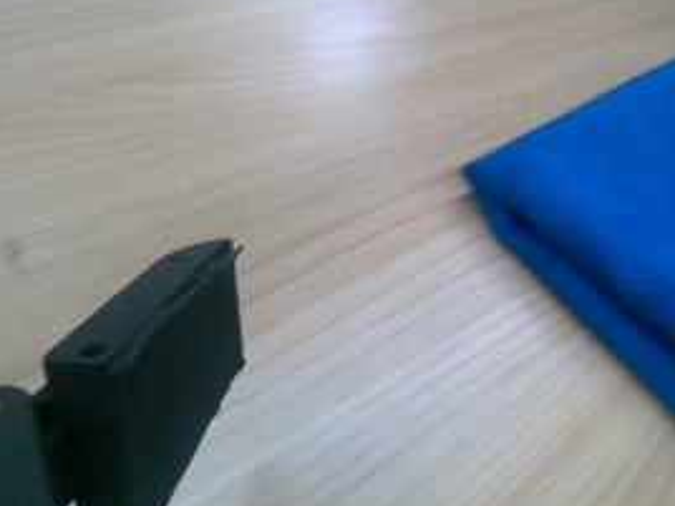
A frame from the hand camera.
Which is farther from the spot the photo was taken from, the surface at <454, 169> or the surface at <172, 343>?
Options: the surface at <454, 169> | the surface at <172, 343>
the surface at <454, 169>
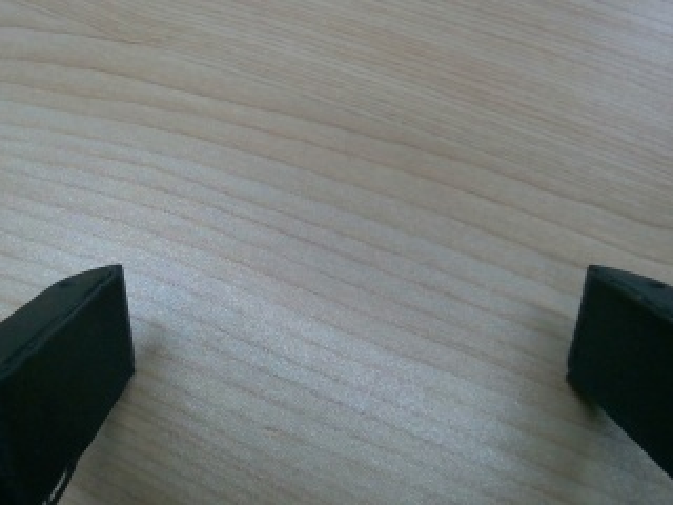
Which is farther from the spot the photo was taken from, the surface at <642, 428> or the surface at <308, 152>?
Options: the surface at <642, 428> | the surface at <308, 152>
the surface at <308, 152>
